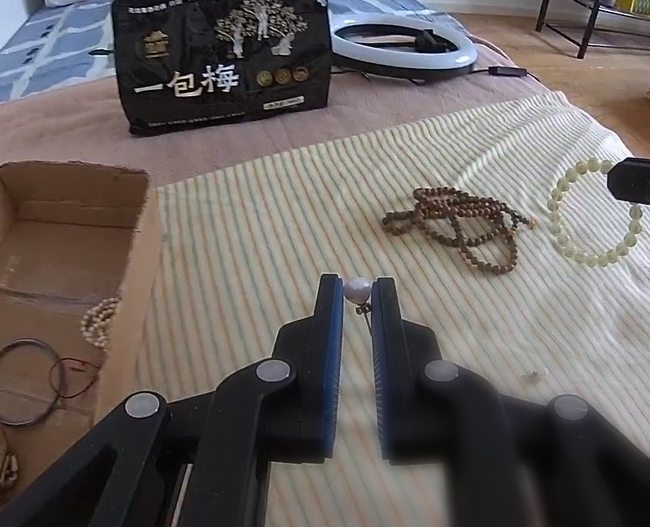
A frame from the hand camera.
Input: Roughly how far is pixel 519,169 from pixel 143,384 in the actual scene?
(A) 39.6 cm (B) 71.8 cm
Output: A
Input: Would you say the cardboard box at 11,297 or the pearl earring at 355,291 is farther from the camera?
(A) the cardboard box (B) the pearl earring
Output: A
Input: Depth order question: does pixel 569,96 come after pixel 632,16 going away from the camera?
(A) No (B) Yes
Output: A
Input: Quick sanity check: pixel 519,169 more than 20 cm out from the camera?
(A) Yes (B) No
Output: A
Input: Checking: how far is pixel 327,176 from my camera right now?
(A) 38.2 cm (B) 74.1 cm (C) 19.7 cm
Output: A
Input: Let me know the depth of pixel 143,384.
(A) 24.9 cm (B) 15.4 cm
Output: A
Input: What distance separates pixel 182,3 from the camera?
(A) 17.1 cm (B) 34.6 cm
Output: B
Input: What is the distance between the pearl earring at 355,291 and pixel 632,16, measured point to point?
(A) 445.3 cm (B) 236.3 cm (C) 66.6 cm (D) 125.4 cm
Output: B
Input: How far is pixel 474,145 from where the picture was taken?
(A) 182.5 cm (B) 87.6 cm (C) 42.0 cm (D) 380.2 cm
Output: C
